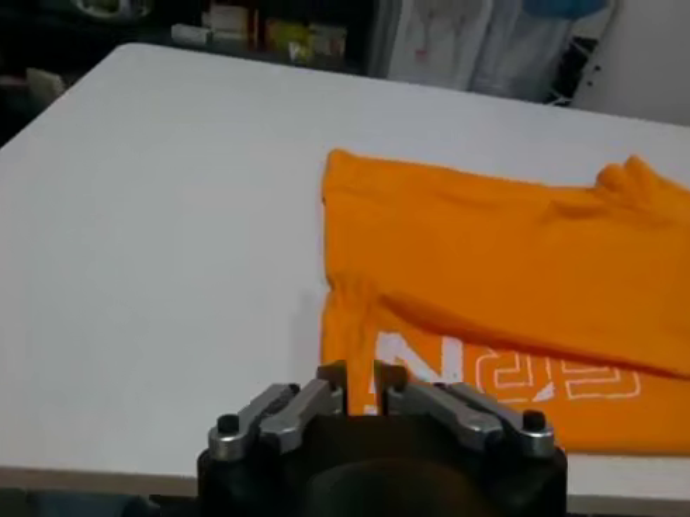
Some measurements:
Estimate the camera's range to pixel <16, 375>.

25.1 centimeters

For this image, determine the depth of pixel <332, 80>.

66.4 centimeters

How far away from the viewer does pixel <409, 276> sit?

36.0 centimeters

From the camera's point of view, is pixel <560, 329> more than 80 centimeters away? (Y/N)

N

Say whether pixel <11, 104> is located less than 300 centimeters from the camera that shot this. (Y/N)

Y

